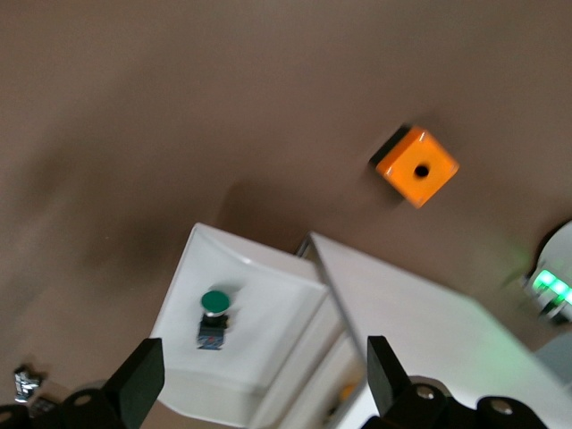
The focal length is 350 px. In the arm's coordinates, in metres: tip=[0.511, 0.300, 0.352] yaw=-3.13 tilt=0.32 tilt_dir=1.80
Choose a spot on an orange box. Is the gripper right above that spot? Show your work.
Orange box: pixel (412, 161)
Spot straight below the gripper: (259, 154)
Gap right in the image ≈ 0.197 m
Gap up in the image ≈ 0.001 m
Image right, in the arm's axes = (cos(yaw), sin(yaw)) = (cos(-3.13), sin(-3.13)) = (-1.000, -0.012)
Image up, in the arm's axes = (-sin(yaw), cos(yaw)) = (0.012, -1.000)
Move = gap right × image right + gap up × image up = 0.197 × (-1.000, -0.012) + 0.001 × (0.012, -1.000) = (-0.197, -0.003) m
Goal = tip + move = (0.511, 0.300) + (-0.197, -0.003) = (0.314, 0.297) m
Length of the move = √((-0.197)² + (-0.003)²) = 0.197 m
Lined up (within 0.02 m)? 0.197 ≥ 0.02, so no
